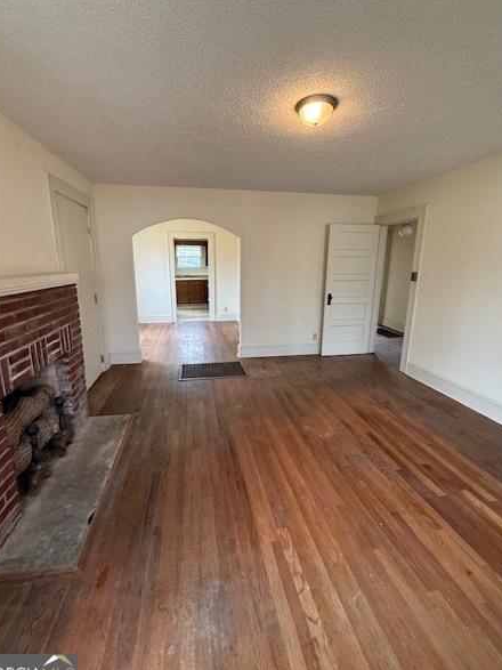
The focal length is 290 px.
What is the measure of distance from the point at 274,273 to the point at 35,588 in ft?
12.8

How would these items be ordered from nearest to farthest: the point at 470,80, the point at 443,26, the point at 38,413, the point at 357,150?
1. the point at 443,26
2. the point at 470,80
3. the point at 38,413
4. the point at 357,150

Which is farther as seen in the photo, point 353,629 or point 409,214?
point 409,214

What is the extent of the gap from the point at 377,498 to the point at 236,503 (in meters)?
0.89

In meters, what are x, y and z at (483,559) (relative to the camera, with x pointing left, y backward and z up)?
(-1.16, -1.54, -1.12)

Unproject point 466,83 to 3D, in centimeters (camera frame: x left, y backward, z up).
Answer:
(-119, -160, 140)

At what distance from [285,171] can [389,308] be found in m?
4.28

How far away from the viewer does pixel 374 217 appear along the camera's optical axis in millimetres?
4424

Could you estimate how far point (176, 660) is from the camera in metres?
1.11

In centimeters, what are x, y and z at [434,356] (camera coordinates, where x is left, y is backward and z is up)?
(-215, -351, -24)

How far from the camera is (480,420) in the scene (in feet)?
9.38

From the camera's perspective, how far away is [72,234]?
2997 millimetres

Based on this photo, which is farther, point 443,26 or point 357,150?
point 357,150

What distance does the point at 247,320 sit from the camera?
4.40 meters

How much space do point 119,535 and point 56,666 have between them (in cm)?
52

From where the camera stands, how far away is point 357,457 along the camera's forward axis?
2.28 m

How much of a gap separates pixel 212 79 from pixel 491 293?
3013mm

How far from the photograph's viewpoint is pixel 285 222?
4.21 metres

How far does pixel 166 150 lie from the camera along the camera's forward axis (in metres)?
2.49

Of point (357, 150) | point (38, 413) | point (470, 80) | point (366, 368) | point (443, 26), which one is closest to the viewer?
point (443, 26)

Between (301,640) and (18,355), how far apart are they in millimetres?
1979

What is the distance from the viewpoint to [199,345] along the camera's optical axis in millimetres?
5048

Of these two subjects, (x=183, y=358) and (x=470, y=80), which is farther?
(x=183, y=358)
